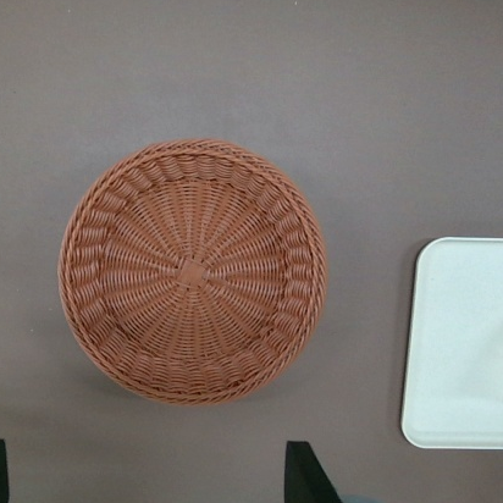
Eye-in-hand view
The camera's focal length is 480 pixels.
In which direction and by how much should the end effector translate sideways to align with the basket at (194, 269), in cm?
Right: 2.5 centimetres.
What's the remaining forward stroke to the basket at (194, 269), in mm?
397 millimetres.
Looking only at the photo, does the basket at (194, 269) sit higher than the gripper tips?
Yes.
